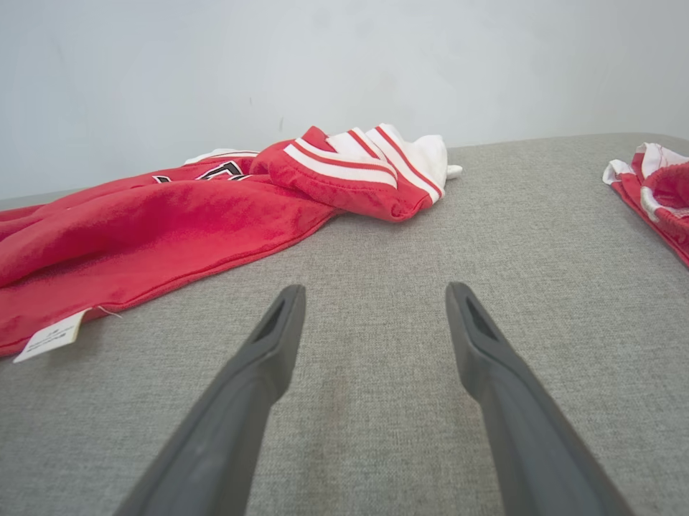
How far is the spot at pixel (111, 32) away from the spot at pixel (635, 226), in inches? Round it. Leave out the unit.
25
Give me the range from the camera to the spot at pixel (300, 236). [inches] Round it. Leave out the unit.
9
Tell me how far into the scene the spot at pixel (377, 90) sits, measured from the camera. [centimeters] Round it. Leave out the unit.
49
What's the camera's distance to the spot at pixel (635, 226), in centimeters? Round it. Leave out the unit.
20
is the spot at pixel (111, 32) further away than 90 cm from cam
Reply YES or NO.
NO
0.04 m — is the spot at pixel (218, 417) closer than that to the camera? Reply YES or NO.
NO
